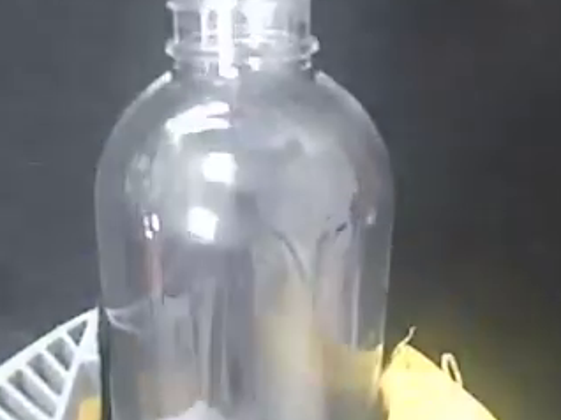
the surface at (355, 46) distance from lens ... 18.5cm
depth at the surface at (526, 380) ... 19.0cm
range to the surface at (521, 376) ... 19.0cm
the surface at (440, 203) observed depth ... 18.7cm
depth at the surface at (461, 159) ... 18.7cm
